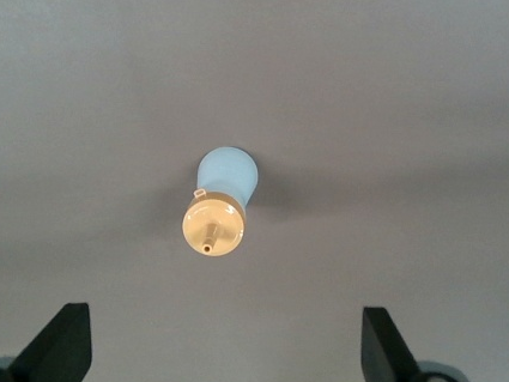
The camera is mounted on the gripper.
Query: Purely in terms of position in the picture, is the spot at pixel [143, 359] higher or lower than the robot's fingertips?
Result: lower
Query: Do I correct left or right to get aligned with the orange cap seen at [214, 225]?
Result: left
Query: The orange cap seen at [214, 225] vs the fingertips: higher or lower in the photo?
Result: higher
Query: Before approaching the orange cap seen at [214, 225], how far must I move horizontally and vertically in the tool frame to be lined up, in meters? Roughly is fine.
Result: 0.03 to the left, 0.03 down
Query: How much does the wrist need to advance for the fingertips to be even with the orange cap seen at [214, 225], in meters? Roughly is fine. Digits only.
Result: 0.23
